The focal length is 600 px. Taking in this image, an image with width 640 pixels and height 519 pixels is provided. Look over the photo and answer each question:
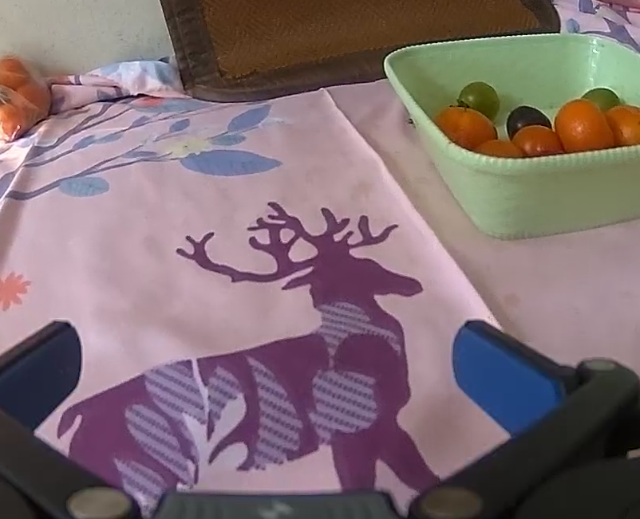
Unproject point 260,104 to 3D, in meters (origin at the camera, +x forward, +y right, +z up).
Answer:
(0.448, -0.045, 0.119)

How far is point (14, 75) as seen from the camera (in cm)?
47.1

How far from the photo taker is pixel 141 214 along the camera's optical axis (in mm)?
325

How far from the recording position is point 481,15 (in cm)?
53.1

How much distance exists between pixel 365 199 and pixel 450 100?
0.109m

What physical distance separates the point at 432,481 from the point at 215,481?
0.232 feet

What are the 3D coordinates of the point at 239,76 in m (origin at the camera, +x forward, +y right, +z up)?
(0.500, -0.069, 0.160)

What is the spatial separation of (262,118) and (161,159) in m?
0.085

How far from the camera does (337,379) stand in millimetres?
219

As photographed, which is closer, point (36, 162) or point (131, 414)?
point (131, 414)

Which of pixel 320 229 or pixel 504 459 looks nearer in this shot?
pixel 504 459

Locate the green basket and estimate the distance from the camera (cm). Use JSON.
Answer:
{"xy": [580, 191], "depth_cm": 24.9}

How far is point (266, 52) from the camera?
519 mm

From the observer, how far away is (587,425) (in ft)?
0.258

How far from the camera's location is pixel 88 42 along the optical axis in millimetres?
503

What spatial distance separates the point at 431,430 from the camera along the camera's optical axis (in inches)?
7.81

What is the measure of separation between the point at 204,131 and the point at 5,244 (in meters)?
0.170

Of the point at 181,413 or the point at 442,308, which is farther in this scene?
the point at 442,308
